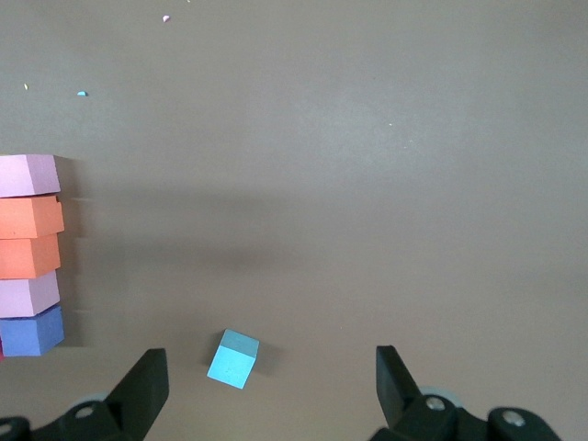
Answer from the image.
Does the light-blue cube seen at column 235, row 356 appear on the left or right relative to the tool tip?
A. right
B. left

B.

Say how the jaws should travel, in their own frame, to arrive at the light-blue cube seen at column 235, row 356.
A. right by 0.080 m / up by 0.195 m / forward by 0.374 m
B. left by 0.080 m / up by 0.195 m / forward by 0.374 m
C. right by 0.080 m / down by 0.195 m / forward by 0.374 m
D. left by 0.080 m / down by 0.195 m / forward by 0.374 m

D.

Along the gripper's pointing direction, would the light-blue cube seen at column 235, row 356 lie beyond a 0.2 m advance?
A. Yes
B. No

A.

